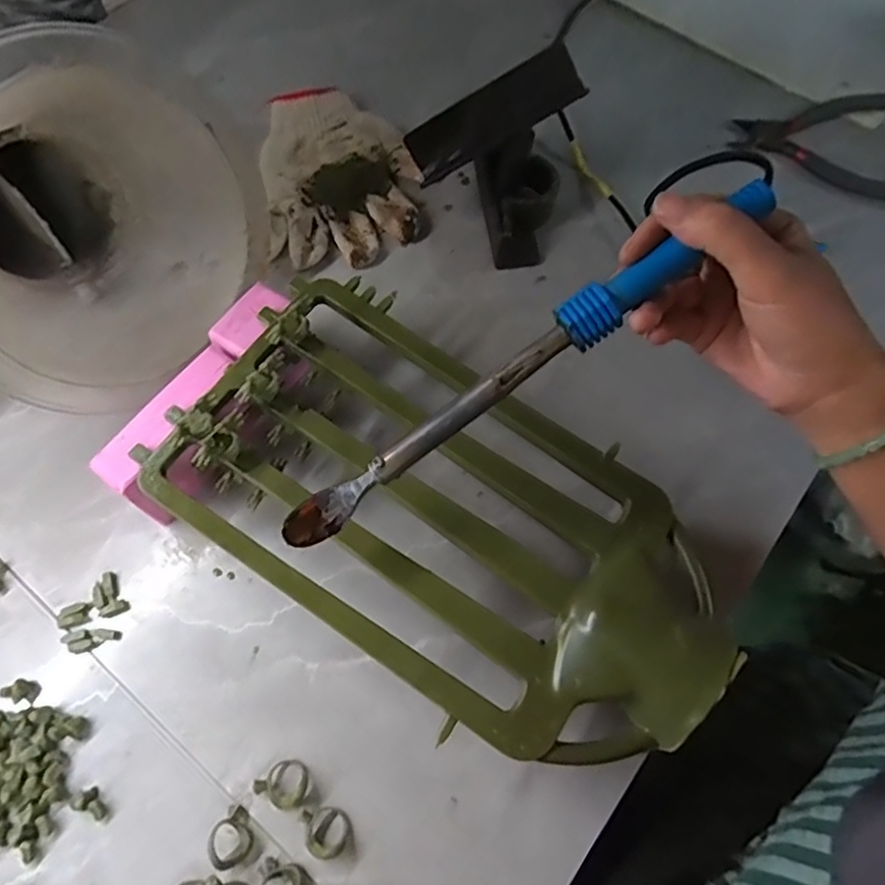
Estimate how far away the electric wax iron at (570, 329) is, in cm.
31.7
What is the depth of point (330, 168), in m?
0.54
